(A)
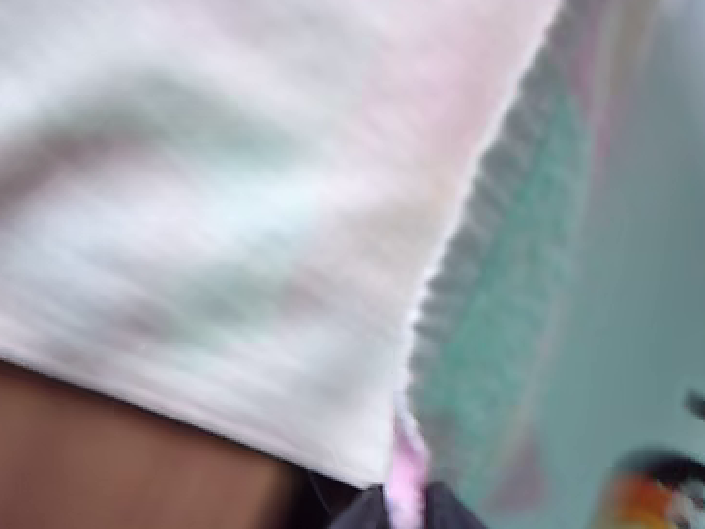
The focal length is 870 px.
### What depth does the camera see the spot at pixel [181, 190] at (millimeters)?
Approx. 219mm

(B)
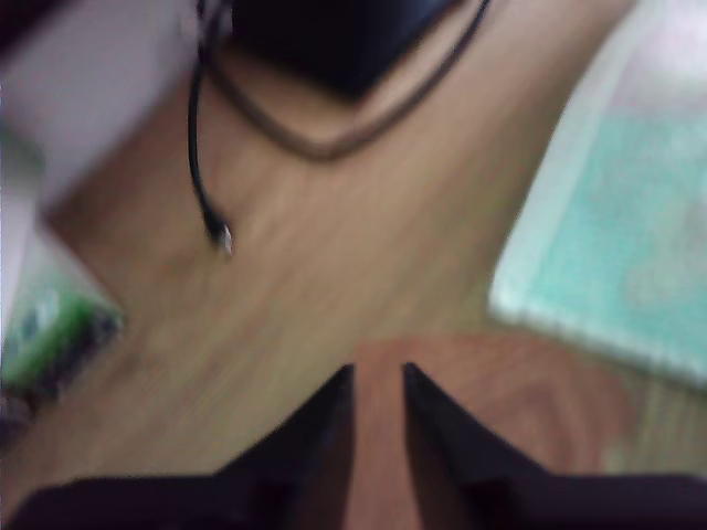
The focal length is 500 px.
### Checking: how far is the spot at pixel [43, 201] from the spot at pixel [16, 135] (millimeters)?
Approx. 44mm

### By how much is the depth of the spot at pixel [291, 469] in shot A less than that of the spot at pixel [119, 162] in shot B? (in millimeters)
134mm

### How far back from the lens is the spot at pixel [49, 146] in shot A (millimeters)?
Approx. 215mm

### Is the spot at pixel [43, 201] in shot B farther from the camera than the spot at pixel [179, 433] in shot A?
Yes

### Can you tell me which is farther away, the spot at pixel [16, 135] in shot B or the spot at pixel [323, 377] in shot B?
The spot at pixel [16, 135] in shot B

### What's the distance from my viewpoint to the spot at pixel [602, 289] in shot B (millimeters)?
Approx. 168mm

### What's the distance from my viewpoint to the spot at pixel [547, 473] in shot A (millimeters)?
Approx. 227mm

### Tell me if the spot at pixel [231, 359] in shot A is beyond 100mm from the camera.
Yes

